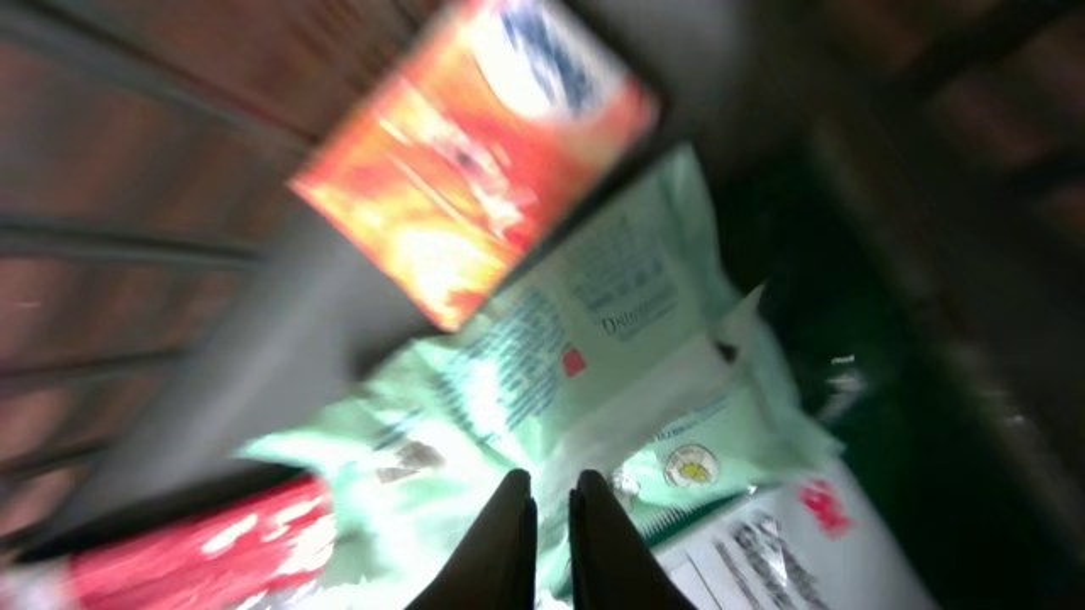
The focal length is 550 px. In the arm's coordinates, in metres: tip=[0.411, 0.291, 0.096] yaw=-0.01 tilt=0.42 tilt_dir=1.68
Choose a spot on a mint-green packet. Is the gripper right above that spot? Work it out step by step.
Mint-green packet: at (582, 363)
Going straight down, the gripper lands at: (551, 439)
Offset right in the picture ~ 0.007 m
Offset up in the picture ~ 0.018 m
Picture right, in the arm's axes = (cos(yaw), sin(yaw)) = (cos(-0.01), sin(-0.01)) = (1.000, -0.010)
Picture up, in the arm's axes = (-sin(yaw), cos(yaw)) = (0.010, 1.000)
Move = offset right * picture right + offset up * picture up = 0.007 * (1.000, -0.010) + 0.018 * (0.010, 1.000) = (0.007, 0.018) m
Target = tip + move = (0.411, 0.291) + (0.007, 0.018) = (0.418, 0.309) m
Length of the move = sqrt(0.007**2 + 0.018**2) = 0.019 m
Lined up (within 0.02 m)? 0.019 < 0.02, so yes
